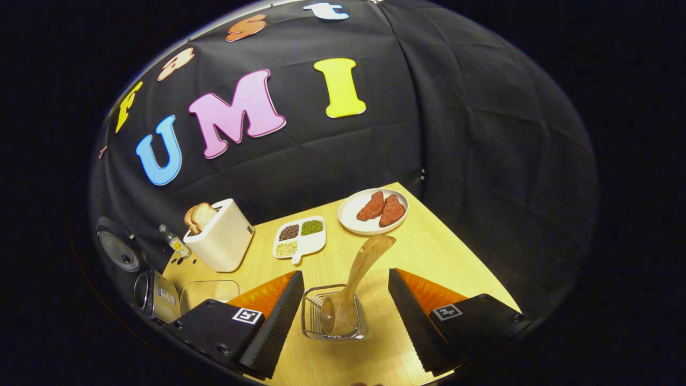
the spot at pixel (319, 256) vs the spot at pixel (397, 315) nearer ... spot at pixel (397, 315)
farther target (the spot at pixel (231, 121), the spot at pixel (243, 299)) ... spot at pixel (231, 121)
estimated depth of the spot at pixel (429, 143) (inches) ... 30
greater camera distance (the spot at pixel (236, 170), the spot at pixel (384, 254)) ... spot at pixel (236, 170)
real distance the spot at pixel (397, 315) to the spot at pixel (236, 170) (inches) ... 28
